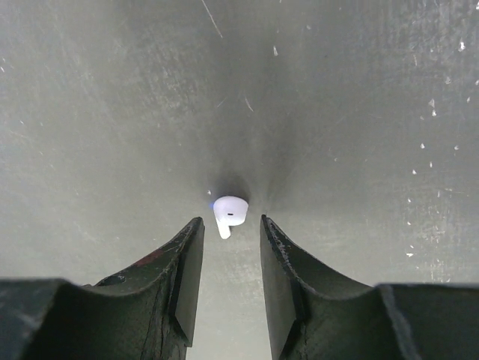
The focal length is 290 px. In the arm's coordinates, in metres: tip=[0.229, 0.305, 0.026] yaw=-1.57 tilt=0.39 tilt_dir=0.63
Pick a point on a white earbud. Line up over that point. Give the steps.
White earbud: pixel (230, 209)
Where the gripper would land: (233, 217)
Gap right in the image ≈ -0.002 m
Gap up in the image ≈ 0.004 m
Image right, in the arm's axes = (cos(yaw), sin(yaw)) = (cos(-1.57), sin(-1.57)) = (0.001, -1.000)
Image up, in the arm's axes = (-sin(yaw), cos(yaw)) = (1.000, 0.001)
Move = gap right * image right + gap up * image up = -0.002 * (0.001, -1.000) + 0.004 * (1.000, 0.001) = (0.004, 0.002) m
Goal = tip + move = (0.229, 0.305) + (0.004, 0.002) = (0.233, 0.307) m
Distance to move = sqrt(0.004^2 + 0.002^2) = 0.004 m
Lined up before the move (within 0.02 m)? 0.004 < 0.02, so yes
